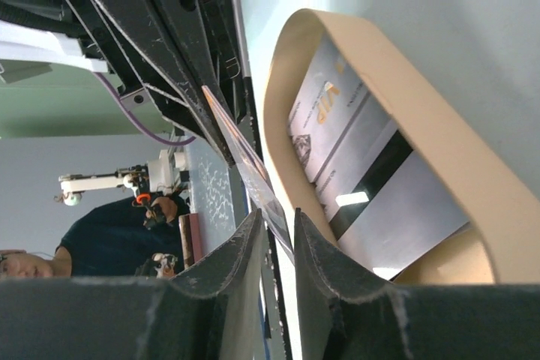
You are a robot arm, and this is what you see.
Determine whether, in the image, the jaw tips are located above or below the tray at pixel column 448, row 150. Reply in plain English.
In the image, the jaw tips are below the tray at pixel column 448, row 150.
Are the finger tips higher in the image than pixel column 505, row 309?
Yes.
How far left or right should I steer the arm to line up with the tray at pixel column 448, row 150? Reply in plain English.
61 mm right, roughly.
